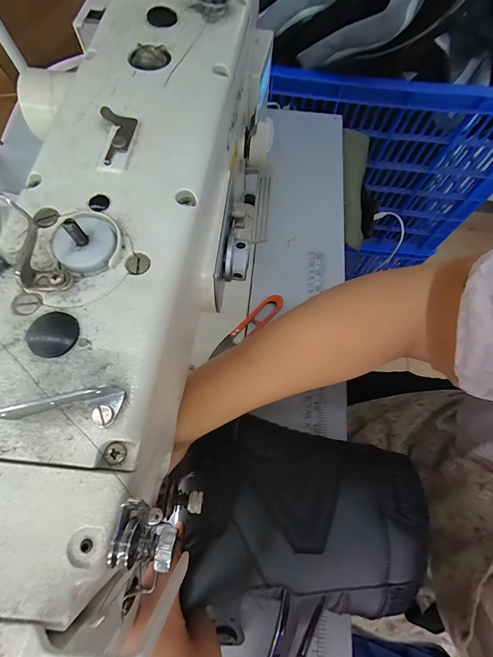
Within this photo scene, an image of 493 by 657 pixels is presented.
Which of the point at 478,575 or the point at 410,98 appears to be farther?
the point at 410,98

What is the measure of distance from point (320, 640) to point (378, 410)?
1.052 ft

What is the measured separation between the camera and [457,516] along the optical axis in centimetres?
30.5

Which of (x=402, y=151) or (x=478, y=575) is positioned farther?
(x=402, y=151)

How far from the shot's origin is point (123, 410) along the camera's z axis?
0.123 m

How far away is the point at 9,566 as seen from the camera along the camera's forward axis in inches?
4.02

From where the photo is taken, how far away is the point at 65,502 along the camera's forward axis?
0.109 meters

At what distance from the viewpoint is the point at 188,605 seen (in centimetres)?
21.3

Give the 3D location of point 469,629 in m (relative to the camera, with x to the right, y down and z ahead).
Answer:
(0.164, 0.221, 0.221)

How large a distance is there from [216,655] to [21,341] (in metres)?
0.241

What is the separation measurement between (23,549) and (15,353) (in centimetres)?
7.3

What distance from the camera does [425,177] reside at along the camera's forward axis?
0.645m

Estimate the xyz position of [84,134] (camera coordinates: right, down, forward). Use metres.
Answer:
(-0.094, -0.112, 0.174)

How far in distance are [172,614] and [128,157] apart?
289 millimetres

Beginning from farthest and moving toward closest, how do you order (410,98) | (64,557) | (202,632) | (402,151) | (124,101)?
(402,151)
(410,98)
(202,632)
(124,101)
(64,557)

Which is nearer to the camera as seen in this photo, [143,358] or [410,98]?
[143,358]

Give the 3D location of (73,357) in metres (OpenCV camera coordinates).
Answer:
(-0.074, 0.013, 0.129)

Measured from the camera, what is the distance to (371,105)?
0.501 meters

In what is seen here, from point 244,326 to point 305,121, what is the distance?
0.378m

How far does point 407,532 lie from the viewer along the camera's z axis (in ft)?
0.734

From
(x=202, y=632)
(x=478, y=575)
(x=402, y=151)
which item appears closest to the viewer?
(x=202, y=632)

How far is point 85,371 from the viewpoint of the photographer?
12.7 centimetres

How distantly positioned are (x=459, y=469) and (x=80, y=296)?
0.370 m
